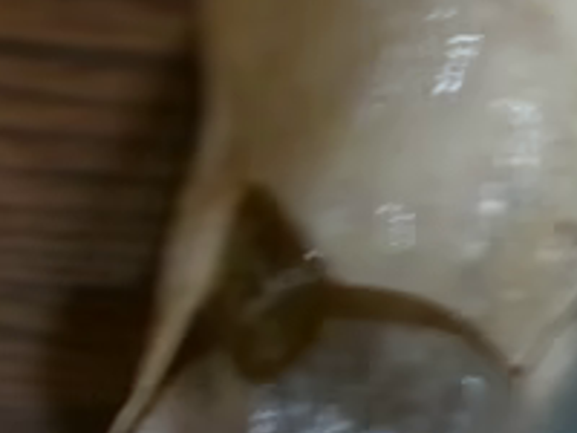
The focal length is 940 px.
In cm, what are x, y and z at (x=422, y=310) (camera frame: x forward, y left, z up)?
(11.6, -1.7, -1.2)

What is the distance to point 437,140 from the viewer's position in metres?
0.112

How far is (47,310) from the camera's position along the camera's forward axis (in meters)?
0.153

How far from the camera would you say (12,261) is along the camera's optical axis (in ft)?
0.491

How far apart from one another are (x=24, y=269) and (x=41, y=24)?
0.038 meters

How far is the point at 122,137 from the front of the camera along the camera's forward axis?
139 millimetres

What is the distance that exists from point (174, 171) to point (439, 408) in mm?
52

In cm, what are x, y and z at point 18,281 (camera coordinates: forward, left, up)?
(15.1, 4.0, -1.0)

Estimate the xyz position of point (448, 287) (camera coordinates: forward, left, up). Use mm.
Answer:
(115, -20, -9)

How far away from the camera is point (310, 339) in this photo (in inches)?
4.73

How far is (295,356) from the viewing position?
0.121m

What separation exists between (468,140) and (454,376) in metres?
0.030

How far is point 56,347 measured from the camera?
15.6cm

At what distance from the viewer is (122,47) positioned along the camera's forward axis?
0.134 meters

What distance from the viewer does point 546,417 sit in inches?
4.52
